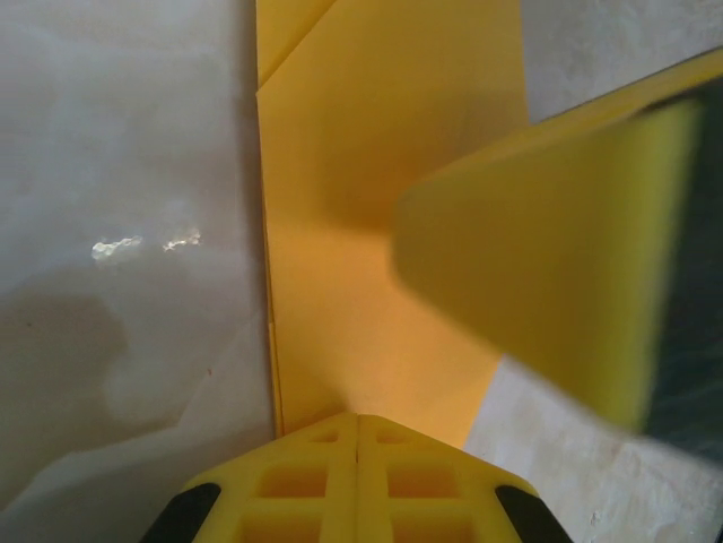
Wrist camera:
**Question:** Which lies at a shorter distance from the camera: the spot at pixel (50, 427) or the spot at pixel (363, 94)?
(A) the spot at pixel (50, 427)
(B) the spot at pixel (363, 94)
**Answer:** A

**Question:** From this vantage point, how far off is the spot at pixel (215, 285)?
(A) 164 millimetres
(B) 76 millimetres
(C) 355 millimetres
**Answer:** B

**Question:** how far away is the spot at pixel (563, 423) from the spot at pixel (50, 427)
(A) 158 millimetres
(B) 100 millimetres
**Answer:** A

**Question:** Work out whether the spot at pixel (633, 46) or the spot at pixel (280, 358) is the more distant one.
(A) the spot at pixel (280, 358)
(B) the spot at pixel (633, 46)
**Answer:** B

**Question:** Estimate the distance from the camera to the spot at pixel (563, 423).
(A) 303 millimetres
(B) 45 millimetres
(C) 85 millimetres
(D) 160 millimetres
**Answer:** D

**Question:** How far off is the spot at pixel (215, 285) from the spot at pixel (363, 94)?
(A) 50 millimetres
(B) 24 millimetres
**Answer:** A

